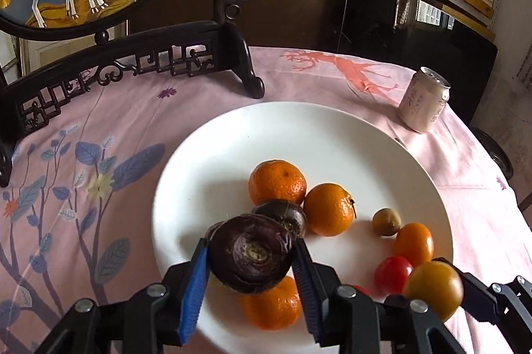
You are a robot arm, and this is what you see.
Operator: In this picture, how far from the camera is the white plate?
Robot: 255 millimetres.
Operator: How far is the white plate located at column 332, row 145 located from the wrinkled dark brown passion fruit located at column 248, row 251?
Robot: 182 millimetres.
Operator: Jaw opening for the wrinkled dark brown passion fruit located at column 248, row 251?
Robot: 40 millimetres.
